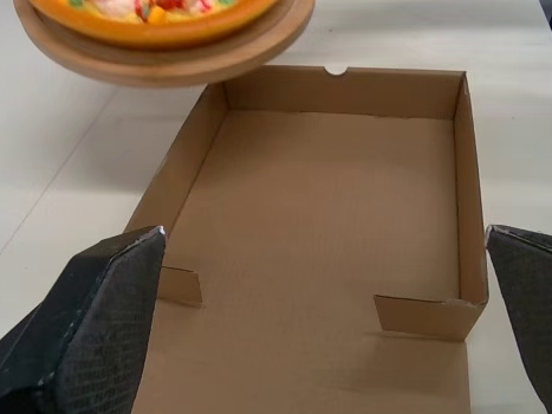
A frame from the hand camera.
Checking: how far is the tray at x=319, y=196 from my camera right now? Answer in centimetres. Around 32.4 centimetres.
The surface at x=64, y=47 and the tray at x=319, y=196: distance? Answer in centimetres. Around 18.1 centimetres.
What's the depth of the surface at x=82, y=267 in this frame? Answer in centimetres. Around 7.3 centimetres.
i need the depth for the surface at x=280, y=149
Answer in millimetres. Around 355 millimetres.
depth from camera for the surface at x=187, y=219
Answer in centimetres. Around 32.0 centimetres.
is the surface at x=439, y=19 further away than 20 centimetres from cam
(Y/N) Y.
